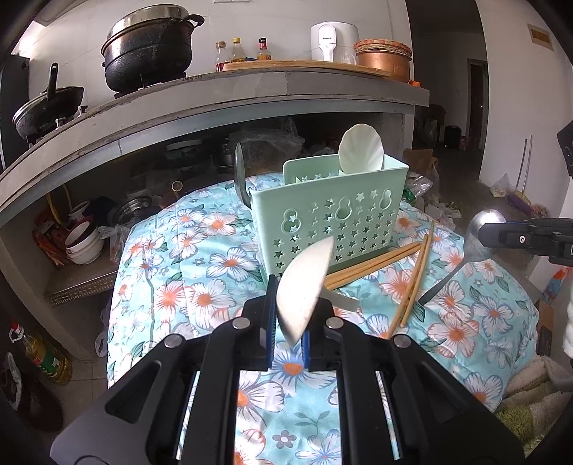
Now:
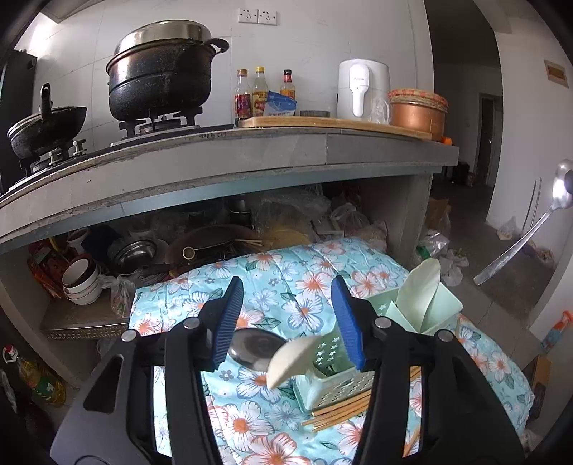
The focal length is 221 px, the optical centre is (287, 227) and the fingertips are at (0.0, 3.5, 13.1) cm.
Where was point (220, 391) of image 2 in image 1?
[191, 276]
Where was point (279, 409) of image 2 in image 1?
[244, 287]
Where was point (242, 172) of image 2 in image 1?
[216, 103]
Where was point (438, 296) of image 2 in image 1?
[386, 166]
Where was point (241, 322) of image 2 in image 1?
[218, 224]
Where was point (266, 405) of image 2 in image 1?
[231, 283]
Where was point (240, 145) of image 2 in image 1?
[214, 83]
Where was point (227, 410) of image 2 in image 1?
[194, 288]
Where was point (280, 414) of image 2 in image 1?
[244, 292]
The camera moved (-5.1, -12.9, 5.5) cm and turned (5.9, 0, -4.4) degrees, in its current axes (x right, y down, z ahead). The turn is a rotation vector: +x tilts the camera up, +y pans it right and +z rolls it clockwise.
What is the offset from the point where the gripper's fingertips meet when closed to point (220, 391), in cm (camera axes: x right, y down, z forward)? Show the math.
In image 1: (191, 276)
Lens distortion: too large to triangulate
Depth by eye ≈ 21.7 cm
Right of the camera ≈ -8.8 cm
Down from the camera ≈ 21.4 cm
Offset = (right, down, depth) - fingertips = (-8.8, 21.4, 21.7) - (0.0, 3.5, 13.1) = (-8.8, 17.9, 8.6) cm
Between the fingers? no
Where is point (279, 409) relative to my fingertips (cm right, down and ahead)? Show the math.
In image 1: (244, 287)
Lens distortion: too large to triangulate
Depth by eye ≈ 20.6 cm
Right of the camera ≈ -1.0 cm
Down from the camera ≈ 22.8 cm
Offset = (right, down, depth) - fingertips = (-1.0, 22.8, 20.6) - (0.0, 3.5, 13.1) = (-1.0, 19.3, 7.5) cm
Between the fingers? no
